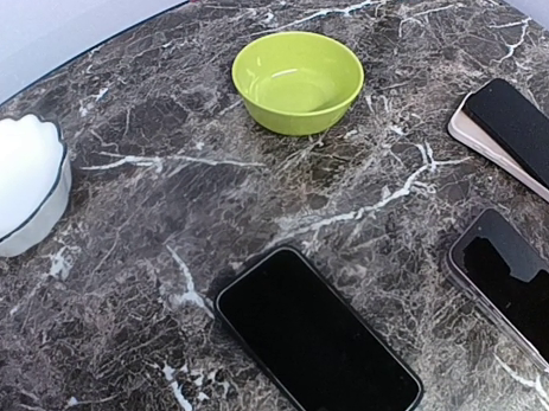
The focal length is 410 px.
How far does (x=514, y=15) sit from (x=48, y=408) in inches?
29.27

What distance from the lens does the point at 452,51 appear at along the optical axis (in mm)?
443

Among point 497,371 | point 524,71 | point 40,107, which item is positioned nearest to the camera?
point 497,371

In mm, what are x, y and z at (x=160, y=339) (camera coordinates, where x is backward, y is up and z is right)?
(-272, -94, -82)

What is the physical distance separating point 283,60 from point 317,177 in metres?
0.124

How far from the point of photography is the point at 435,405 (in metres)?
0.245

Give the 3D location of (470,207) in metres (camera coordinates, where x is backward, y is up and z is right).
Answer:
(-0.327, 0.000, 0.170)

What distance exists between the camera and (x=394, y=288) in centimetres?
29.1

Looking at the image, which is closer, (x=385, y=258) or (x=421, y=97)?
(x=385, y=258)

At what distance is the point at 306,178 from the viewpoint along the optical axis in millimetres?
342

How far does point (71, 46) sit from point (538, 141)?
0.548 meters

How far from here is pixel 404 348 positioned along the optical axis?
10.52 inches

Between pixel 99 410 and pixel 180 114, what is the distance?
270 millimetres

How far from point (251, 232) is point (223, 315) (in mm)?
72

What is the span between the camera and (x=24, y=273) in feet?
0.974

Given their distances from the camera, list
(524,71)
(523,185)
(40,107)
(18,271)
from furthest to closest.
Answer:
(524,71), (40,107), (523,185), (18,271)

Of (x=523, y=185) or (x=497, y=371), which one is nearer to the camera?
(x=497, y=371)

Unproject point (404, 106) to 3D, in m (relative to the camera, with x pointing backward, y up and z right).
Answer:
(-0.389, 0.102, 0.130)

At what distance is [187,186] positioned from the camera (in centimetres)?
33.8

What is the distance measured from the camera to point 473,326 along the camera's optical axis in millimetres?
274

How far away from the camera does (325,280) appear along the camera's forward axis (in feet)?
0.926

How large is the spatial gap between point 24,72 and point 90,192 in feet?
0.755

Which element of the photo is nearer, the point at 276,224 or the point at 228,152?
the point at 276,224
